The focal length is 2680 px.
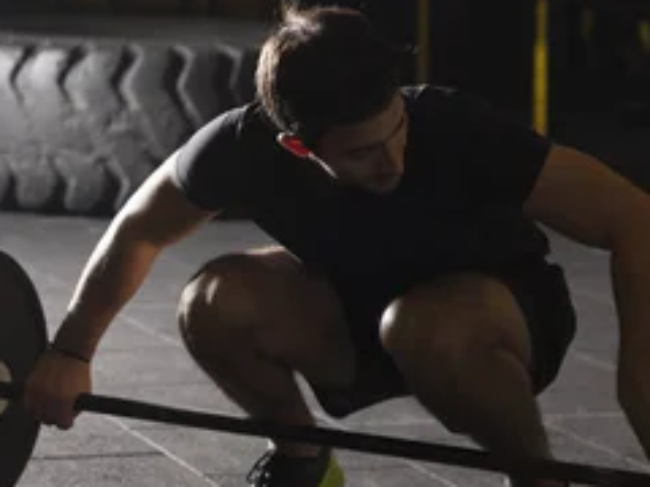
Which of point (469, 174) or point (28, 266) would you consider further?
point (28, 266)

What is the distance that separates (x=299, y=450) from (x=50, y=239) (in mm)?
2849

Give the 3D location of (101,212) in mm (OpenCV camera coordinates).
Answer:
(-540, -75, 6502)

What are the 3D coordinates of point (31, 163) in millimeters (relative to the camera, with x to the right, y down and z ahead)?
(-714, -194, 6545)

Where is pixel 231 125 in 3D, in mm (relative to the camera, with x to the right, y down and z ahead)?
(-109, -137, 3136)

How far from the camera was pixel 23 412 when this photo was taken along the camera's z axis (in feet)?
11.5

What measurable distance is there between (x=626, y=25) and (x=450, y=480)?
218 inches

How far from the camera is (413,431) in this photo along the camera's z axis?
4121 millimetres

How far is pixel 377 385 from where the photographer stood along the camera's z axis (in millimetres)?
3270

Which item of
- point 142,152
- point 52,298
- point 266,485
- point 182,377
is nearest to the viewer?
point 266,485

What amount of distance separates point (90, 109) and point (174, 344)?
170 centimetres

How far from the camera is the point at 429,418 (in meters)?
4.22

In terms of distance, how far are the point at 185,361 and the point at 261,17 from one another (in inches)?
161

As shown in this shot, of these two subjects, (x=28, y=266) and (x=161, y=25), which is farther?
(x=161, y=25)

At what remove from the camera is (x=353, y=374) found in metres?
3.28

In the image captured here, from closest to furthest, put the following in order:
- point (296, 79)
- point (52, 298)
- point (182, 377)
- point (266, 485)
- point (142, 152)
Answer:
point (296, 79)
point (266, 485)
point (182, 377)
point (52, 298)
point (142, 152)

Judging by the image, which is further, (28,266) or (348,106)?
(28,266)

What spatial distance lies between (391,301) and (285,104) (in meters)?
0.39

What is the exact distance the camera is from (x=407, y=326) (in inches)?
122

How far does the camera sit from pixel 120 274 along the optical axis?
10.5ft

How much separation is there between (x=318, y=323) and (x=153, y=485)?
0.57m

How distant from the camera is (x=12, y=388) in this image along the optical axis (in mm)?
3414

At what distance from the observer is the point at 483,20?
29.0 ft
